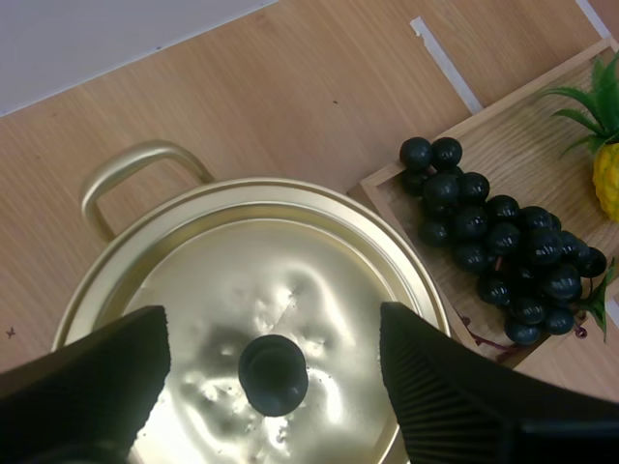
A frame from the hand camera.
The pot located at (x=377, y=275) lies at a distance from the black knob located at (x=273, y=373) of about 7.3 cm.
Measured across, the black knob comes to 2.5 cm.
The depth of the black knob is 13.6 cm.
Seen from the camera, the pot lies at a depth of 18.4 cm.
